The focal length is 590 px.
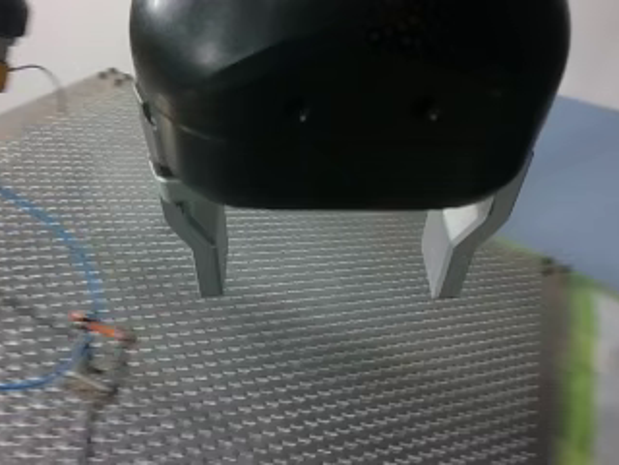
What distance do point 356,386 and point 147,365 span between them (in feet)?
0.68

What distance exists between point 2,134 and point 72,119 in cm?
10.5

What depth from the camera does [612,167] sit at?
1171 millimetres

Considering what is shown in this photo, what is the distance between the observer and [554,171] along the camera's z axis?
1.17 m

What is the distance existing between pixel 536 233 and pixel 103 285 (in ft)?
2.42

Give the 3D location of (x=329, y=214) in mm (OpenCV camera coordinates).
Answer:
(29, -26, 839)

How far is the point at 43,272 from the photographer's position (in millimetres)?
583

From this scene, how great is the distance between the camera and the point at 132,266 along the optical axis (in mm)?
629

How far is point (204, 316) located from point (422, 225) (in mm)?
414

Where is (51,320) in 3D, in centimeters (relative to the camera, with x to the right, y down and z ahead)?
(-24.1, 8.2, 53.9)

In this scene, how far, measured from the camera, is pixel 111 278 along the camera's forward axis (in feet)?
1.99

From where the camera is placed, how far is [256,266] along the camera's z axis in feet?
2.28

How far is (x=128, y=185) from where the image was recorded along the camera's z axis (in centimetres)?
74.6

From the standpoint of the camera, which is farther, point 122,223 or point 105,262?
point 122,223

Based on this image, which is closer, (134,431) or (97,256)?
(134,431)

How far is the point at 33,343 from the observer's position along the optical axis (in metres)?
0.51

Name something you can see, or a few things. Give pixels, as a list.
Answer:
- post (99, 336)
- cable (74, 252)

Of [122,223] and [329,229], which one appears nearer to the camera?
[122,223]
